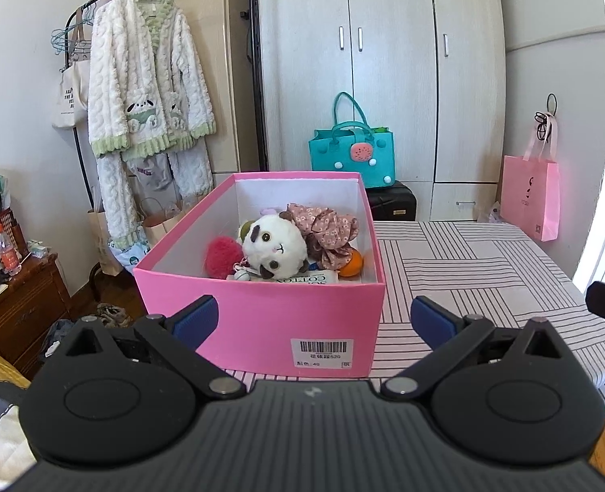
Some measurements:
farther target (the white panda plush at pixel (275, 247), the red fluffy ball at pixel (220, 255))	the red fluffy ball
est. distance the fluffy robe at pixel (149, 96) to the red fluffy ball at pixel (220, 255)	32 inches
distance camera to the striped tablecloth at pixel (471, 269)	15 inches
